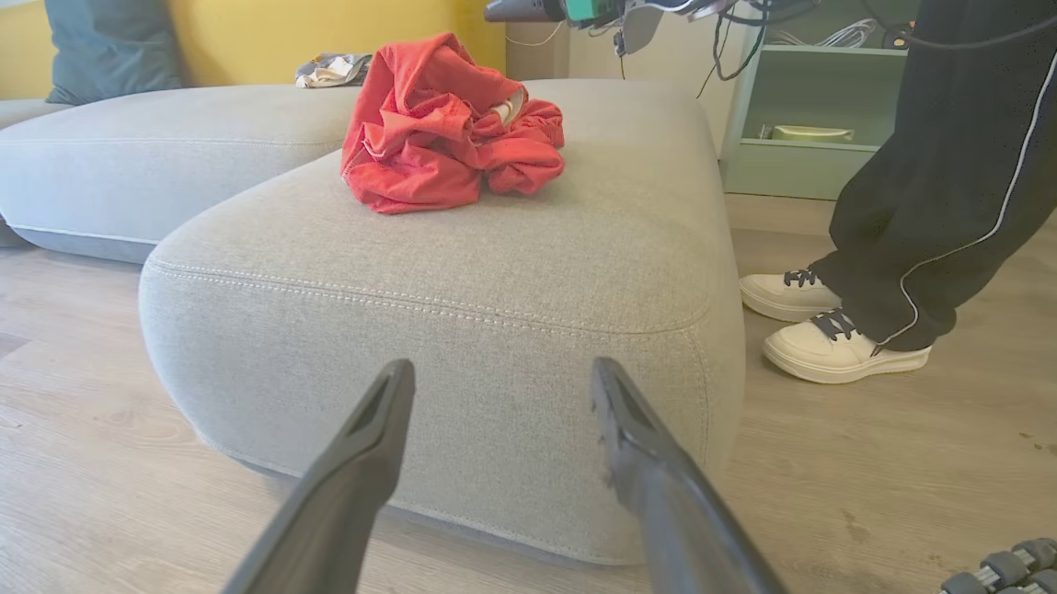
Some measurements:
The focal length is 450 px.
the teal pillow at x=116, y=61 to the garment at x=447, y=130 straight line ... 156.4 cm
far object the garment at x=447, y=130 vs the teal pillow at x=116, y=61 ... the teal pillow
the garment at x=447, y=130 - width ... 13.4 cm
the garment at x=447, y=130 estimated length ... 19.7 cm
